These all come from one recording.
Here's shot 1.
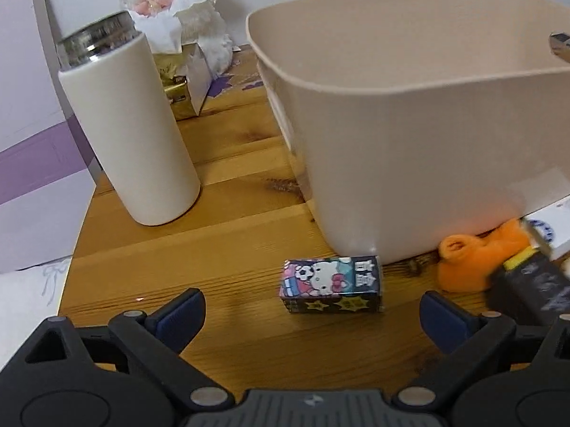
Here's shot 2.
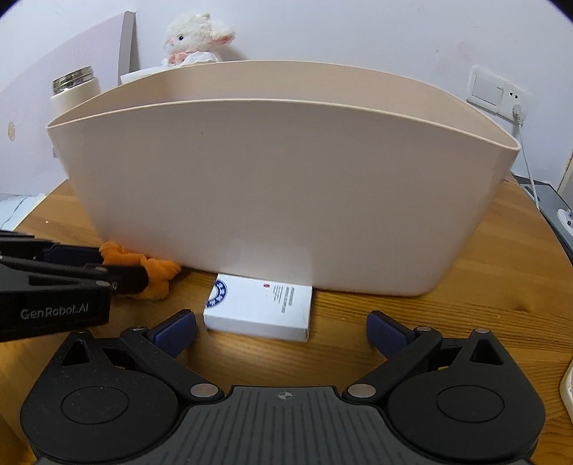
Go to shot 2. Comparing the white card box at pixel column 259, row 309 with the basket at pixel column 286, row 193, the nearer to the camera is the basket.
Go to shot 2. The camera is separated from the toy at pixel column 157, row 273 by 15.4 centimetres.
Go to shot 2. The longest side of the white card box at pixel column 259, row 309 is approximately 5.8 centimetres.
